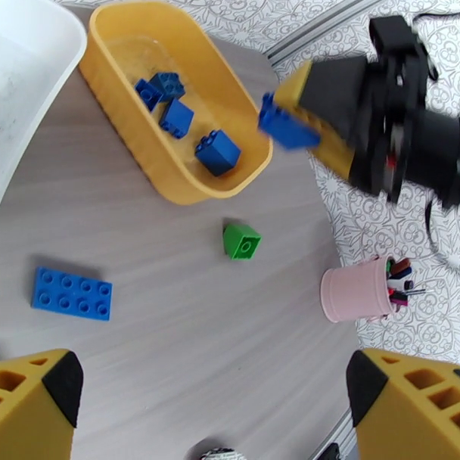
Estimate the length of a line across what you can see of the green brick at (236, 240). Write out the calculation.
Physical span ≈ 4.3 cm
Opposite edges: (223, 240), (260, 240)
Span in the image = 260 − 223 = 37 px
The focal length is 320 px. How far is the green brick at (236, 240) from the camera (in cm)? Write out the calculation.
Distance from the camera = focal length × physical span ÷ span in the image = 320 × 4.3 ÷ 37 = 37.2 cm
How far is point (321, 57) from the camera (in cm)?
55.0
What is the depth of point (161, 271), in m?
0.31
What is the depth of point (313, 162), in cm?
60.7
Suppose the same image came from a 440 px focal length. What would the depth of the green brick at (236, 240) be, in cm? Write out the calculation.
Distance from the camera = focal length × physical span ÷ span in the image = 440 × 4.3 ÷ 37 = 51.1 cm
